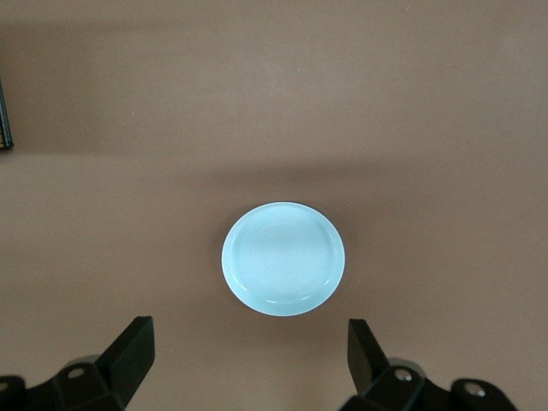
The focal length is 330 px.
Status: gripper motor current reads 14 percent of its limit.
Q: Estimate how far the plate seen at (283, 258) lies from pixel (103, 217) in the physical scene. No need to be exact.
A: 28 cm
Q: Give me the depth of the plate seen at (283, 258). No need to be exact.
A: 51 cm
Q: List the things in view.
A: Round pale blue plate, two black gripper fingers, brownish surface, part of a dark object at the left edge
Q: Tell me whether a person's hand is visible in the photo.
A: No, none visible.
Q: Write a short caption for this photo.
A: Pale blue plate between gripper fingers
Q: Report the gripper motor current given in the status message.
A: The gripper motor current is 14 percent of its limit.
